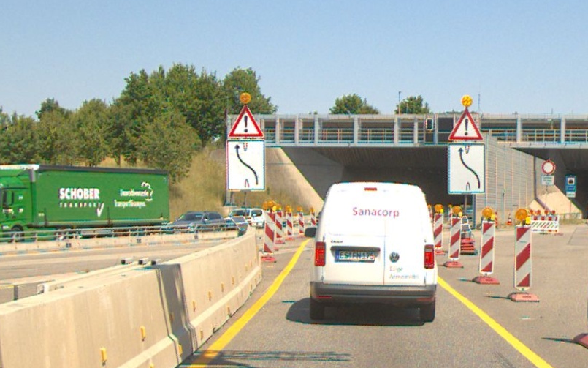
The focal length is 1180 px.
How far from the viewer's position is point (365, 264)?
1527 centimetres

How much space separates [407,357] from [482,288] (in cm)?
1074

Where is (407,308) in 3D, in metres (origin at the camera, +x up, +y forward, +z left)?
(-1.62, 16.07, -1.55)

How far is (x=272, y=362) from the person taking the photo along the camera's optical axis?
11704 mm

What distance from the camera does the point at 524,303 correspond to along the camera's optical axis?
63.1 ft

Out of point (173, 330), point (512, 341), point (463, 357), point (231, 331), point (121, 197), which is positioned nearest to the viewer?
point (173, 330)

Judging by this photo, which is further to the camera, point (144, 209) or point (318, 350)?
point (144, 209)

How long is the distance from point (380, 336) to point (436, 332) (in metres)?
0.99

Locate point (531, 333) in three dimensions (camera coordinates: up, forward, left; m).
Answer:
(-1.78, 14.50, -2.96)

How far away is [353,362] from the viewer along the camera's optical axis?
11606 mm

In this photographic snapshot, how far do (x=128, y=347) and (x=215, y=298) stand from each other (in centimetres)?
548

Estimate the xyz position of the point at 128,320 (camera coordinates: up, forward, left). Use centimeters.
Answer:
(-102, 938, 129)

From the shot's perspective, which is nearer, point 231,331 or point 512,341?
point 512,341

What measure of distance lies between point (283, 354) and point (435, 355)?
1.60 meters

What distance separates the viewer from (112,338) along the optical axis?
8.76 metres

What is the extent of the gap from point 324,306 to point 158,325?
18.0ft

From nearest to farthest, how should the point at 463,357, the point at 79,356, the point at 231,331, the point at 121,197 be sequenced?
the point at 79,356, the point at 463,357, the point at 231,331, the point at 121,197

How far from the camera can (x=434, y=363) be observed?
11562 mm

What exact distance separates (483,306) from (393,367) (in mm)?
7207

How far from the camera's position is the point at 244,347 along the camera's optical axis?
12912 millimetres

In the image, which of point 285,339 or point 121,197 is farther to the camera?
point 121,197

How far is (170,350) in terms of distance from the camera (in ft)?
35.6

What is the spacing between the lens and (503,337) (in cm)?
1395
